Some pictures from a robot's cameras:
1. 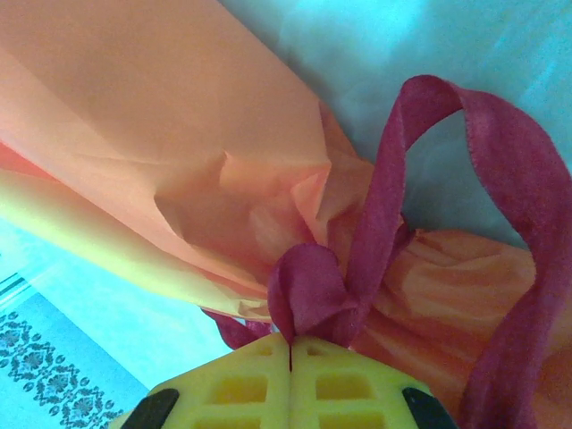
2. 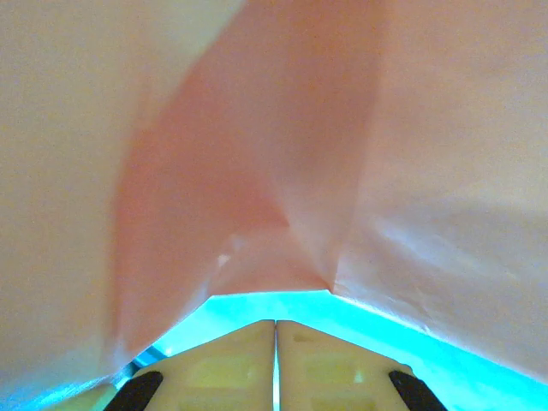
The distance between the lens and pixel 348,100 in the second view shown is 11.5 centimetres.
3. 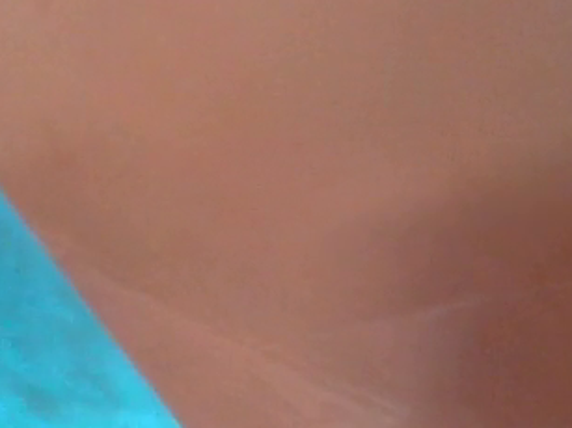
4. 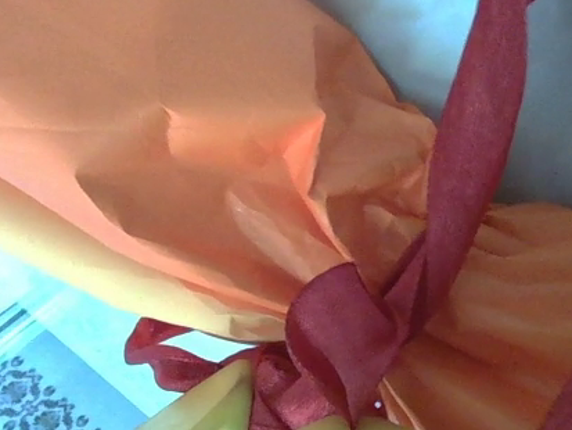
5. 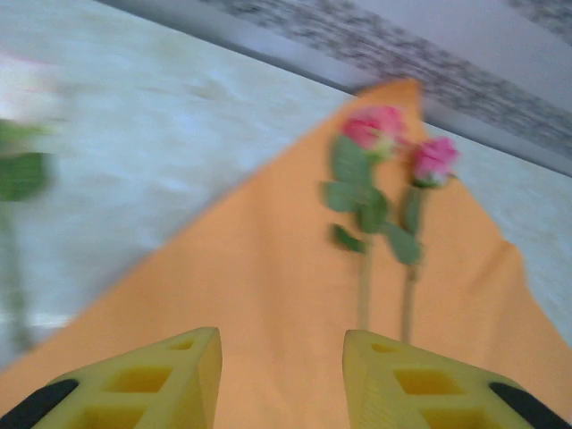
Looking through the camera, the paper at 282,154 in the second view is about 13.0 centimetres away.
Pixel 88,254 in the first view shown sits 10.8 centimetres from the camera.
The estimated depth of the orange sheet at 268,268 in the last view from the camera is 34.7 centimetres.
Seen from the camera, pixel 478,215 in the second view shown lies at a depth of 10.6 centimetres.
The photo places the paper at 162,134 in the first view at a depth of 7.6 centimetres.
